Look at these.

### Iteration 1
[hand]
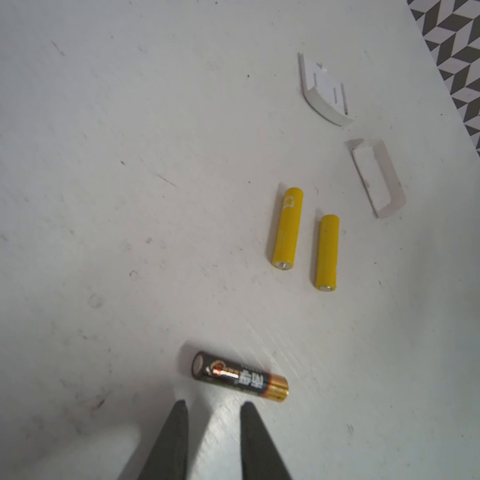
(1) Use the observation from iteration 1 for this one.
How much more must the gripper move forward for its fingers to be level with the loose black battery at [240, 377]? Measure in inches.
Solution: 0.5 inches

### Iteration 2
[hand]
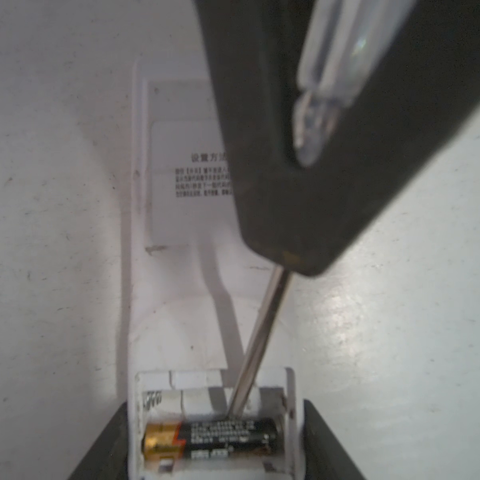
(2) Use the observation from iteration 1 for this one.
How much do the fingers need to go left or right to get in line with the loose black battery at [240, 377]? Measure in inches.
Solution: Right 0.5 inches
